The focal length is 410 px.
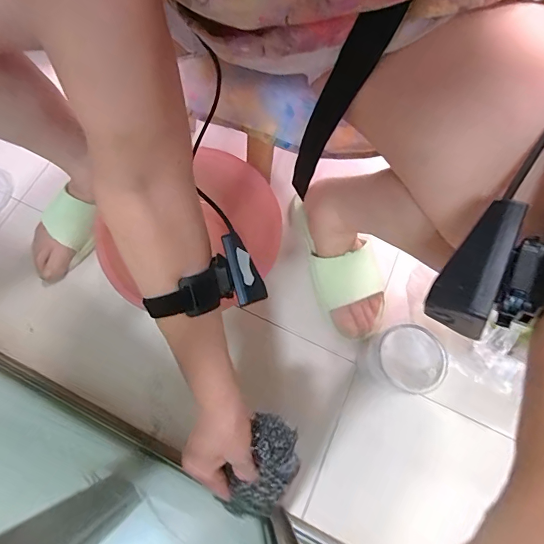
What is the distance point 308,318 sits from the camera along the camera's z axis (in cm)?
63.4

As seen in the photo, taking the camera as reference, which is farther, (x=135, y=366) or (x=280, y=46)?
(x=135, y=366)

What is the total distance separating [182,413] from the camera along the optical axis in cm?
57.5

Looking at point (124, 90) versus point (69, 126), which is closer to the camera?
point (124, 90)

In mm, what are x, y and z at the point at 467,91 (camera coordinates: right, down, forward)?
(140, -130, 296)

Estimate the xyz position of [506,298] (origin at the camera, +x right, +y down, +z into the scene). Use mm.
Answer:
(110, 12, 206)

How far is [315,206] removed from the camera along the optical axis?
0.599 meters

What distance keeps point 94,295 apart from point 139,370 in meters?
0.140

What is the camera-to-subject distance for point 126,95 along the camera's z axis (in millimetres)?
228

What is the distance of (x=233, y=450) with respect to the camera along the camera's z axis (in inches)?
15.92

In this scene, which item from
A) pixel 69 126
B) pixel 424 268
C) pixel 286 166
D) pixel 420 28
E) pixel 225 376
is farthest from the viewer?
pixel 286 166

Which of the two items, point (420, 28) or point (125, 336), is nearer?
point (420, 28)

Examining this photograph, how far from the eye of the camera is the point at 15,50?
14.84 inches

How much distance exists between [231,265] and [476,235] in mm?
215

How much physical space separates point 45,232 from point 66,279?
8.0 centimetres

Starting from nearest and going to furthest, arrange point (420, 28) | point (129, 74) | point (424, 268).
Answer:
1. point (129, 74)
2. point (420, 28)
3. point (424, 268)

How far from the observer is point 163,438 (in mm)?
555

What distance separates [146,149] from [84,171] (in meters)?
0.330

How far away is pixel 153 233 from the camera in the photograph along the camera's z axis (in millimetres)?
325

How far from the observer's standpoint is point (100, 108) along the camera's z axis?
0.234m

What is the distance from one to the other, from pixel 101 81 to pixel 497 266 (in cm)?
23.2

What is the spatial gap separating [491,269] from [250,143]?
0.465 m

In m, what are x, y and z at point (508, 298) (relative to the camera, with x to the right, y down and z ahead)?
(0.111, 0.012, 0.205)
